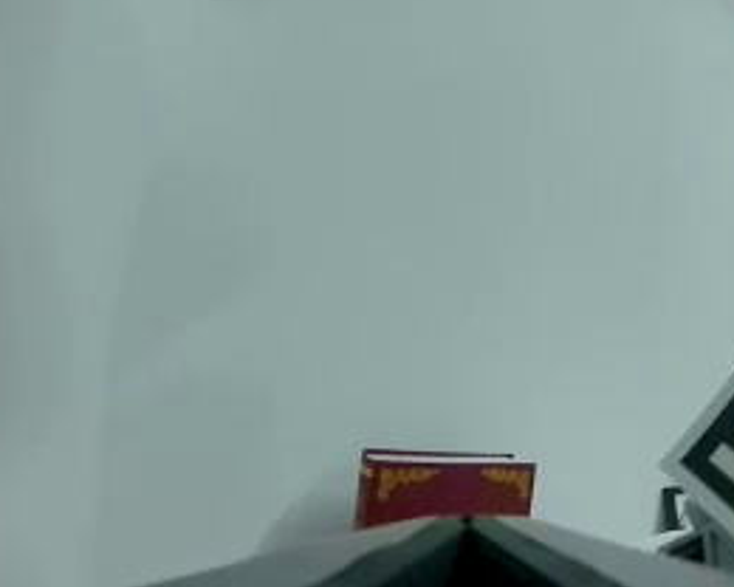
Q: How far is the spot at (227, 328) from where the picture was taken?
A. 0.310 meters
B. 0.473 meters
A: B.
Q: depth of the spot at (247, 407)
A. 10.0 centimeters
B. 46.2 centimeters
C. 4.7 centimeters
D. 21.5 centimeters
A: B.
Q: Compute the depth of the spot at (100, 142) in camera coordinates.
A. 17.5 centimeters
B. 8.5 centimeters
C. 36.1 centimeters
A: C.
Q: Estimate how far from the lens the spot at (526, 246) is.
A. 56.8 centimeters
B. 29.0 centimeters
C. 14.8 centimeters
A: A.
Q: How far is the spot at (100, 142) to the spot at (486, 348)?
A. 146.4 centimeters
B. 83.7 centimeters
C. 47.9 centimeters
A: C.
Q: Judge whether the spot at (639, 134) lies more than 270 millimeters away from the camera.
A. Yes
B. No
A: A.
